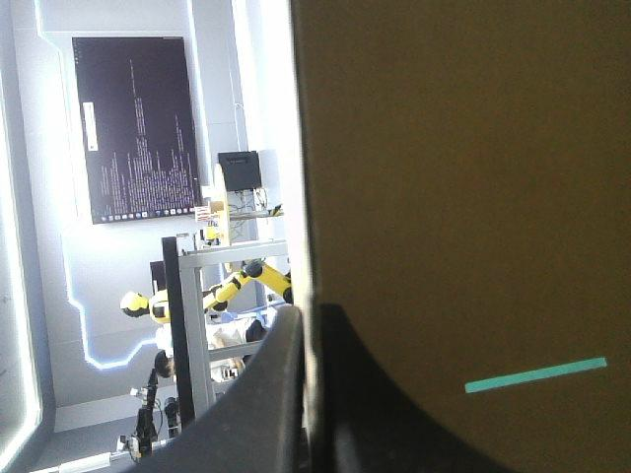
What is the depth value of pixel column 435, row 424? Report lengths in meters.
Around 0.070 meters
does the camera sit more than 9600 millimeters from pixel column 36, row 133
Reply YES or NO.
NO
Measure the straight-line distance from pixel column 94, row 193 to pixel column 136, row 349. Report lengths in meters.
Around 1.540 meters
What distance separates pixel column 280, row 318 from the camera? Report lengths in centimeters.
Around 10.6 centimeters
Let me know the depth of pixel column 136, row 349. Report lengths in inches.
Around 185.7 inches
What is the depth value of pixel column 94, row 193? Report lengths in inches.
Around 180.4 inches
